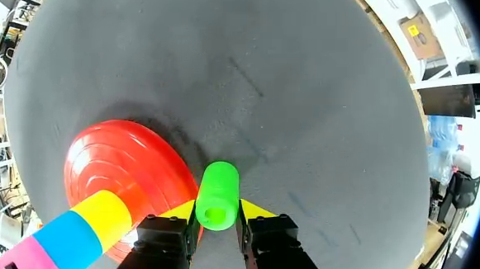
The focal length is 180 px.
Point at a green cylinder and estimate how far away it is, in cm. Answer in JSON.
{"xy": [218, 195], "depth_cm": 8.9}
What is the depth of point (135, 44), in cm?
13.5
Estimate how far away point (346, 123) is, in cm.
12.8
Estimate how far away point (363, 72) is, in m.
0.119
